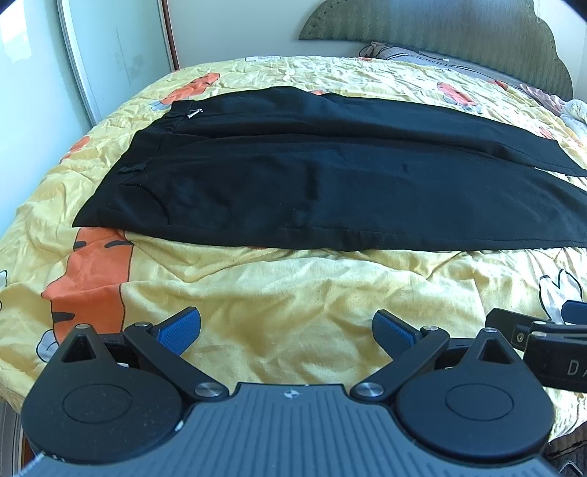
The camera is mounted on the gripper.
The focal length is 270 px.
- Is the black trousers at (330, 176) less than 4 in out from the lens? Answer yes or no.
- No
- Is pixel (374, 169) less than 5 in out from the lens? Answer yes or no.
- No
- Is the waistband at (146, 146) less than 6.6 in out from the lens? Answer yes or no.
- No
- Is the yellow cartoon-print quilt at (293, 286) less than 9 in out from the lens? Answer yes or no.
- Yes
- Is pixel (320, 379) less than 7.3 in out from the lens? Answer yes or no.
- Yes
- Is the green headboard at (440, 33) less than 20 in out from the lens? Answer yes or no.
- No
